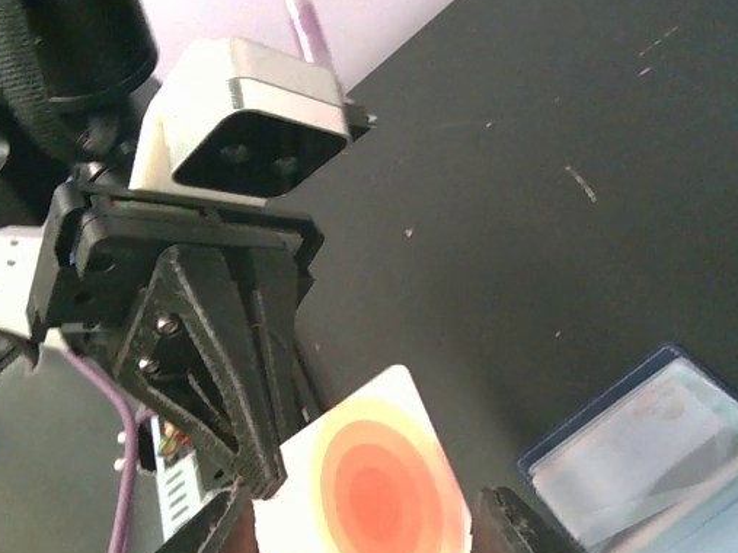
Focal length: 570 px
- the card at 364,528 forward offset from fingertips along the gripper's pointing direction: 36 mm
